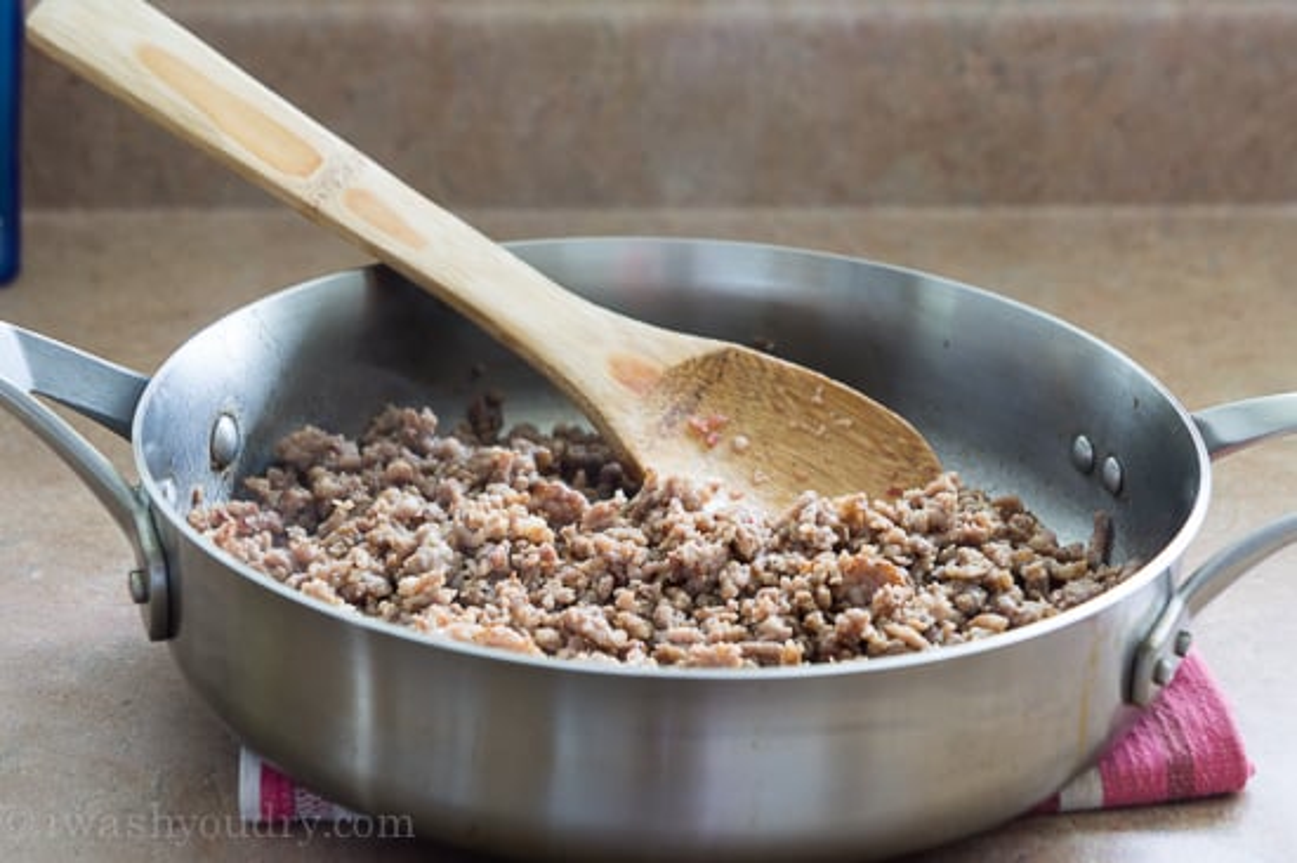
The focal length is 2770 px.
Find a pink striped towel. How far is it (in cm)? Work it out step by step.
Location: (1130, 767)
Edge pixels: (239, 802), (1243, 753)
Size in the image = √((1243 - 239)² + (802 - 753)²) = 1005 px
Physical size ≈ 25.1 cm
Depth = focal length · physical size / size in the image = 2770 · 25.1 / 1005 = 69.2 cm
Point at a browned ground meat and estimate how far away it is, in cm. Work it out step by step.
Location: (637, 550)
Edge pixels: (192, 515), (1118, 578)
Size in the image = √((1118 - 192)² + (578 - 515)²) = 928 px
Physical size ≈ 24.9 cm
Depth = focal length · physical size / size in the image = 2770 · 24.9 / 928 = 74.3 cm
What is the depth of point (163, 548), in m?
0.664
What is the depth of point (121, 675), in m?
0.732
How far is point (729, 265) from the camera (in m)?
0.857
